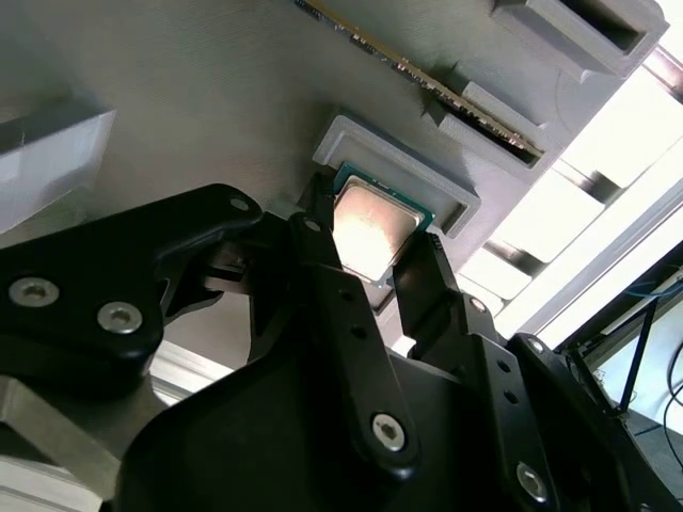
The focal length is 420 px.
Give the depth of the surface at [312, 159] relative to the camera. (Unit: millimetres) About 150 millimetres.
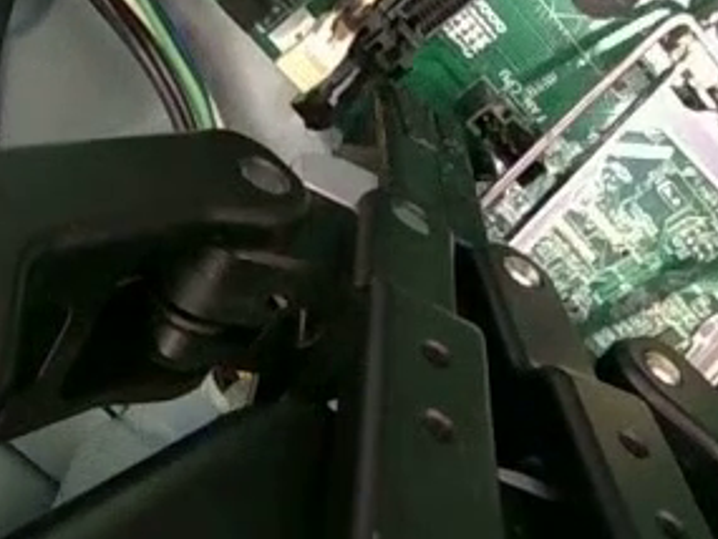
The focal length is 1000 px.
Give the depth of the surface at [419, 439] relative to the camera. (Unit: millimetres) About 82 millimetres.
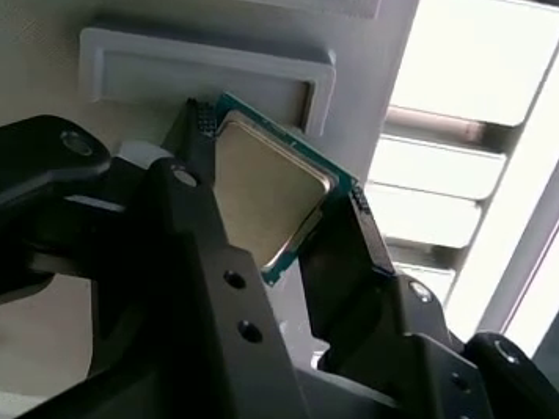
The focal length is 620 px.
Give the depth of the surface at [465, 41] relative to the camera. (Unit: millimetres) About 155 millimetres.
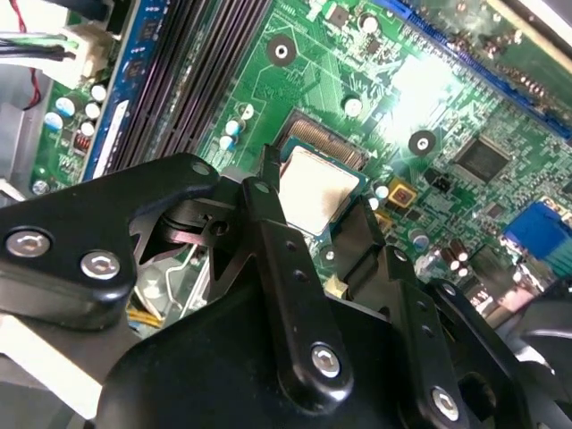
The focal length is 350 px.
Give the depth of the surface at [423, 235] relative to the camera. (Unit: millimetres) About 179 millimetres.
